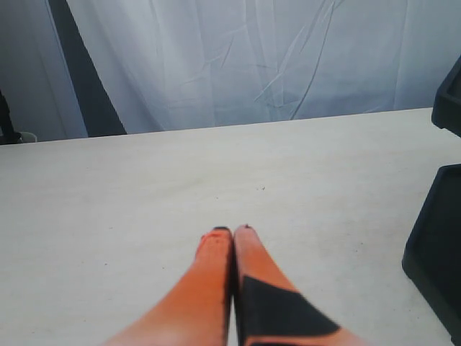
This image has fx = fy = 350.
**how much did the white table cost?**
the photo doesn't show a price, so i can't tell what the table cost.

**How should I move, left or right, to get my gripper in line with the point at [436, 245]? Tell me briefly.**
Right, I think.

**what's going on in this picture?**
a gripper with orange and black fingers points out over a mostly bare white surface, with a pale blue-grey sheet behind it and dark objects at the right edge.

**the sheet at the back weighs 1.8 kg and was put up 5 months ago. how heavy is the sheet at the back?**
1.8 kg

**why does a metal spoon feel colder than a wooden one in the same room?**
metal conducts heat away from your hand faster than wood does, so it feels colder.

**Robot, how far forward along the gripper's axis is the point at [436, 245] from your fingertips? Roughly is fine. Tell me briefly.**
About 8 inches.

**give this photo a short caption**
gripper over an empty white tabletop

